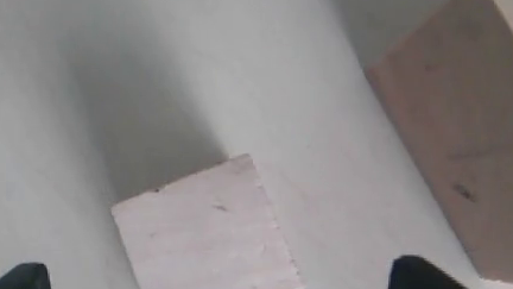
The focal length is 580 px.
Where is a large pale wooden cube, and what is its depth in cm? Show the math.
Position in the image: (208, 252)
Edges: (136, 276), (276, 223)
Span in pixels = √((276 - 136)² + (276 - 223)²) = 150 px
Actual span ≈ 3.9 cm
Depth = focal length × actual span / span in pixels = 580 × 3.9 / 150 = 15.1 cm
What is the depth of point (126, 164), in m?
0.199
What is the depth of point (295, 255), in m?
0.196
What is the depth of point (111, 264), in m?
0.194
